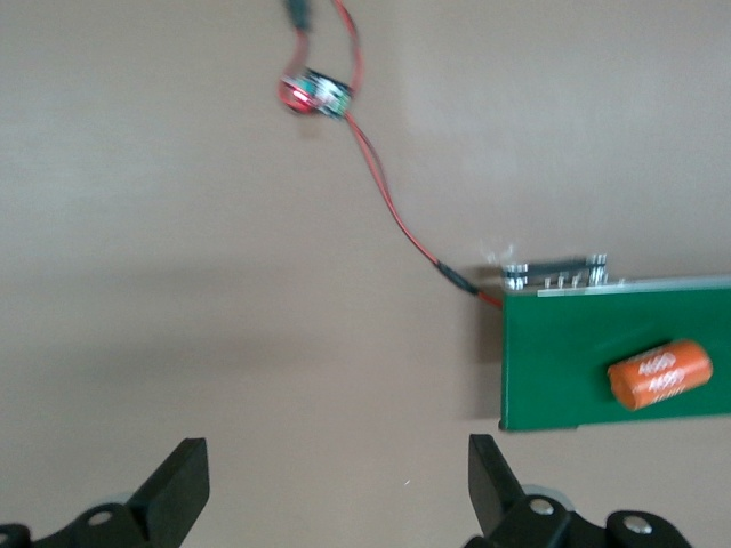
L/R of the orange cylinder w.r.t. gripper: right
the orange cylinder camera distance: 43.1 cm
